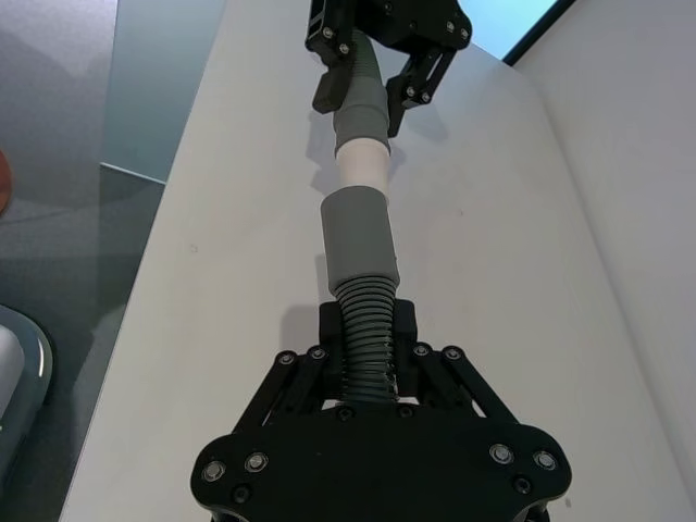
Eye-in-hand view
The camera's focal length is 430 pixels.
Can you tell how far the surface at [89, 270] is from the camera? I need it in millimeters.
1038 millimeters
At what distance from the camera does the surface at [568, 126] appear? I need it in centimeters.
66.6 centimeters
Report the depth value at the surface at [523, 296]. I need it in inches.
16.5 inches
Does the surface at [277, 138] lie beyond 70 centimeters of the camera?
no
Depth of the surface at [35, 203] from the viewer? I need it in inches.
41.6 inches
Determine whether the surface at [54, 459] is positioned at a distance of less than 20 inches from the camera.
no
